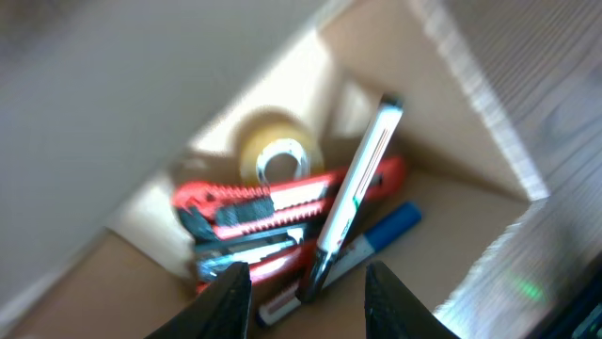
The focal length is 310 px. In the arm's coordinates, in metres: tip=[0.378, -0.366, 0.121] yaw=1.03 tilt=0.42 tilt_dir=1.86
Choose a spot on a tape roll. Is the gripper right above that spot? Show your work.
Tape roll: pixel (280, 139)
Where the gripper would land: (256, 203)
Gap right in the image: about 0.018 m
Gap up in the image: about 0.038 m
Image right, in the arm's axes = (cos(yaw), sin(yaw)) = (cos(1.03), sin(1.03)) = (0.515, 0.857)
Image up, in the arm's axes = (-sin(yaw), cos(yaw)) = (-0.857, 0.515)
Move = gap right * image right + gap up * image up = 0.018 * (0.515, 0.857) + 0.038 * (-0.857, 0.515) = (-0.023, 0.035) m
Goal = tip + move = (0.378, -0.366) + (-0.023, 0.035) = (0.355, -0.331) m
Distance to move = sqrt((-0.023)^2 + 0.035^2) = 0.042 m
Lined up (within 0.02 m)? 0.042 >= 0.02, so no
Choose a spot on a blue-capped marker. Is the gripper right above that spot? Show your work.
Blue-capped marker: pixel (404, 217)
Where the gripper would land: (256, 203)
Gap right in the image: about 0.096 m
Gap up in the image: about -0.011 m
Image right, in the arm's axes = (cos(yaw), sin(yaw)) = (cos(1.03), sin(1.03)) = (0.515, 0.857)
Image up, in the arm's axes = (-sin(yaw), cos(yaw)) = (-0.857, 0.515)
Move = gap right * image right + gap up * image up = 0.096 * (0.515, 0.857) + (-0.011) * (-0.857, 0.515) = (0.059, 0.077) m
Goal = tip + move = (0.378, -0.366) + (0.059, 0.077) = (0.437, -0.289) m
Distance to move = sqrt(0.059^2 + 0.077^2) = 0.097 m
Lined up (within 0.02 m)? 0.097 >= 0.02, so no
